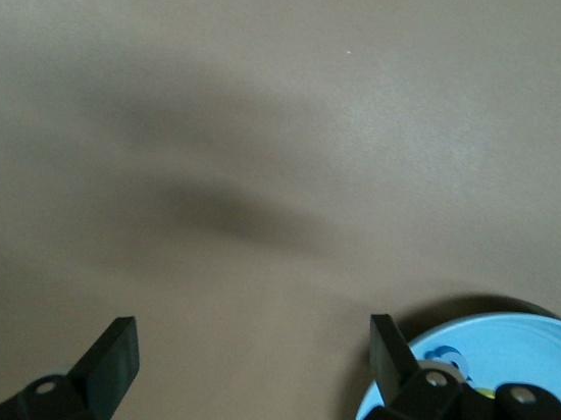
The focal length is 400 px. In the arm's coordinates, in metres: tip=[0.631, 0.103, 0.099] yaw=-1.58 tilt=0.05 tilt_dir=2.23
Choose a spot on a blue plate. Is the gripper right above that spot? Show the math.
Blue plate: at (497, 349)
Spot straight below the gripper: (268, 243)
Offset right in the image ~ 0.156 m
Offset up in the image ~ -0.076 m
Image right, in the arm's axes = (cos(yaw), sin(yaw)) = (cos(-1.58), sin(-1.58)) = (-0.009, -1.000)
Image up, in the arm's axes = (-sin(yaw), cos(yaw)) = (1.000, -0.009)
Move = offset right * image right + offset up * image up = 0.156 * (-0.009, -1.000) + (-0.076) * (1.000, -0.009) = (-0.077, -0.155) m
New position = tip + move = (0.631, 0.103) + (-0.077, -0.155) = (0.554, -0.052) m
Distance to move = sqrt((-0.077)**2 + (-0.155)**2) = 0.173 m
Lined up (within 0.02 m)? 0.173 >= 0.02, so no
